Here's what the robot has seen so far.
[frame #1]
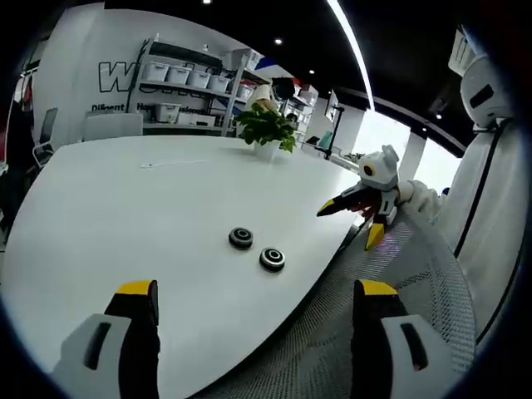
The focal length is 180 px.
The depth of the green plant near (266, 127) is 89 centimetres.
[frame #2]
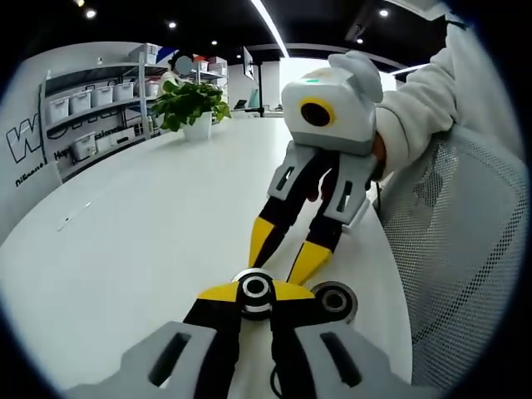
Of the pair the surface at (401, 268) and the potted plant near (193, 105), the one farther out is the potted plant near (193, 105).
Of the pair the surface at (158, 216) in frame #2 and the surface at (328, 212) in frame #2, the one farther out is the surface at (158, 216) in frame #2.
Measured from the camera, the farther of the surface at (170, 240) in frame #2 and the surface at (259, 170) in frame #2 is the surface at (259, 170) in frame #2.
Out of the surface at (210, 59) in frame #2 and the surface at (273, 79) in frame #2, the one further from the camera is the surface at (273, 79) in frame #2.
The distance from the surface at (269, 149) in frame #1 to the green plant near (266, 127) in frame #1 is 14 centimetres.
